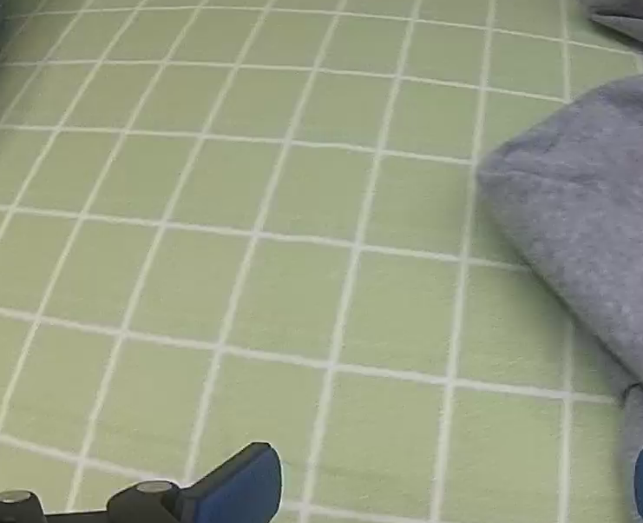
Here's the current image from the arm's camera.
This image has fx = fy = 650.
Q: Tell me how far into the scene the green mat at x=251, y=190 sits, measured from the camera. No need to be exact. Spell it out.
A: twenty-five centimetres
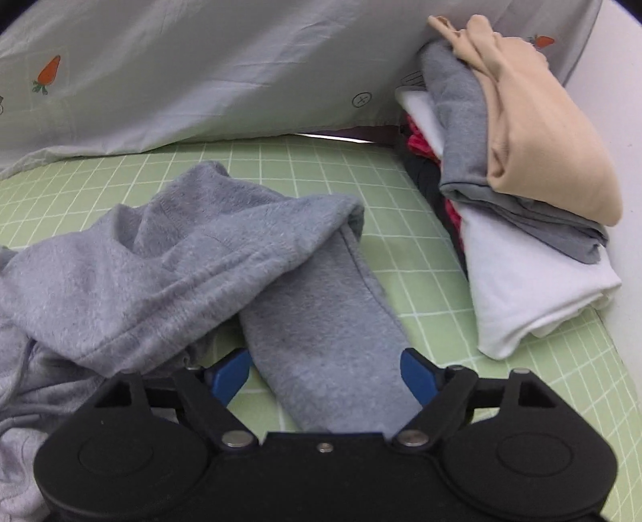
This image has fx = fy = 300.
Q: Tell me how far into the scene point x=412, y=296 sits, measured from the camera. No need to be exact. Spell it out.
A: twenty-five centimetres
